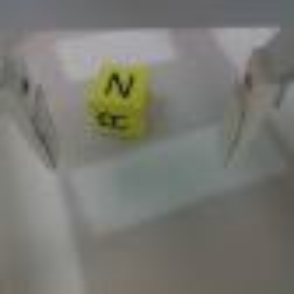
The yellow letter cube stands 34 mm high.
